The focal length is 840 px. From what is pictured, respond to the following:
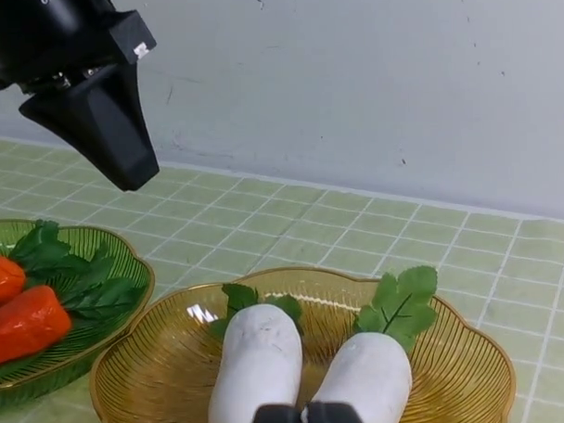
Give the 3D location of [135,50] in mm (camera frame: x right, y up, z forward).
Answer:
(-68, 75, 394)

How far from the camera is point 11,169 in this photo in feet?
3.038

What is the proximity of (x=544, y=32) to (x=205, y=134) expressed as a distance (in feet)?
1.210

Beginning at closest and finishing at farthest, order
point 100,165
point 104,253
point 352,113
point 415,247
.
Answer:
1. point 100,165
2. point 104,253
3. point 415,247
4. point 352,113

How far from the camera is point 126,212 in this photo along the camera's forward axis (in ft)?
2.677

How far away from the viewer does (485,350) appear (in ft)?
1.738

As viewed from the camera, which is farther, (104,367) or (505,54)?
(505,54)

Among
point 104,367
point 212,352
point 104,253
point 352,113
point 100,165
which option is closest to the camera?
point 100,165

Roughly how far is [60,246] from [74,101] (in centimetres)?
26.4

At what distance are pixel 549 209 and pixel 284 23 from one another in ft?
1.023

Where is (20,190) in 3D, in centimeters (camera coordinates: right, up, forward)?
(-26.9, 2.1, 86.9)

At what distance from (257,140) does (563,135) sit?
311mm

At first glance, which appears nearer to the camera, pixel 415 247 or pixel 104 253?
pixel 104 253

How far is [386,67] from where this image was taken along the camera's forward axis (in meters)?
0.811

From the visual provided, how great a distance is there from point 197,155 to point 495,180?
32.8cm

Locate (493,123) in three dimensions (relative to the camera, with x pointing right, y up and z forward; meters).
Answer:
(0.197, 0.081, 0.790)

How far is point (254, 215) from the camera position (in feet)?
2.633

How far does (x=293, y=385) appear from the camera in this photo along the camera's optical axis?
48.7 cm

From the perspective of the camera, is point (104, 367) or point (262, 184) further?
point (262, 184)

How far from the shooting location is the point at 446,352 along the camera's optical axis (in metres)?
0.545

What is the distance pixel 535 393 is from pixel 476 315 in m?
0.098

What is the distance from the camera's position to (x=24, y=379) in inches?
19.75

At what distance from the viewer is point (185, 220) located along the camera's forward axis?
0.796 m
